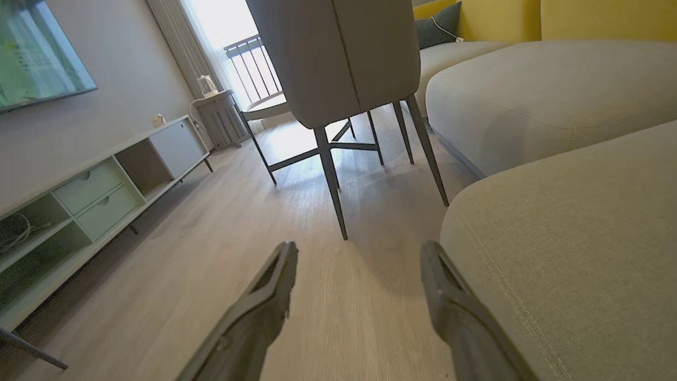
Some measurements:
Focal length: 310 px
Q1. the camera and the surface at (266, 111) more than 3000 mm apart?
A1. no

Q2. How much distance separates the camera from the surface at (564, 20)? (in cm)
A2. Depth: 127.7 cm.

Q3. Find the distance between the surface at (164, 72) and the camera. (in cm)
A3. I'd estimate 334.3 cm.

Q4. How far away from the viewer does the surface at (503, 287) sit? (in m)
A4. That's 0.311 m.

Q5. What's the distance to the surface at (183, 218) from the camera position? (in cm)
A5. Roughly 202.5 cm.

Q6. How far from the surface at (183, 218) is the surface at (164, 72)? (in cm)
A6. Around 211.3 cm, point to point.

